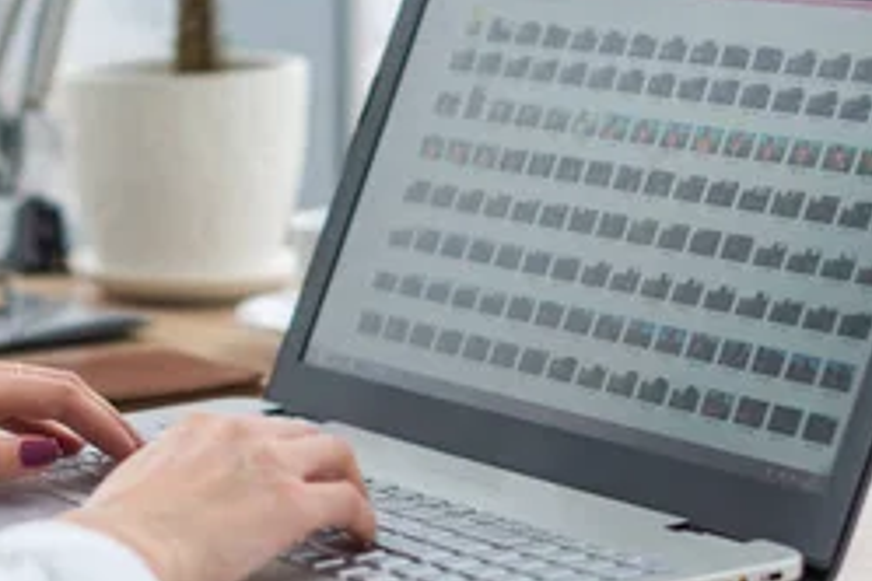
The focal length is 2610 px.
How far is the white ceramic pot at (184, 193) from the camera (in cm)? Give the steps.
Edge pixels: (62, 143), (307, 143)
True size ≈ 16.7 cm
Apparent size = 307 - 62 = 245 px
Distance = focal length · true size / apparent size = 2610 · 16.7 / 245 = 177.9 cm
